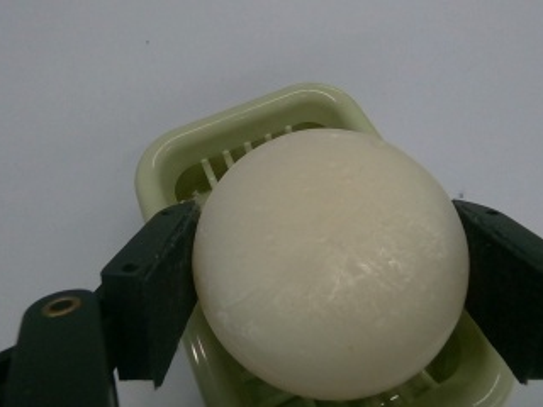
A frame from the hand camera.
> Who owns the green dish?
Can't tell from the photo.
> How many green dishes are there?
Just one.
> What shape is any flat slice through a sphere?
Any flat slice through a sphere is a circle.
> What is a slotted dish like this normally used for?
It normally holds a bar of soap and lets water drain away.
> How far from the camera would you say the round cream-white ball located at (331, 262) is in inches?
2.9 inches.
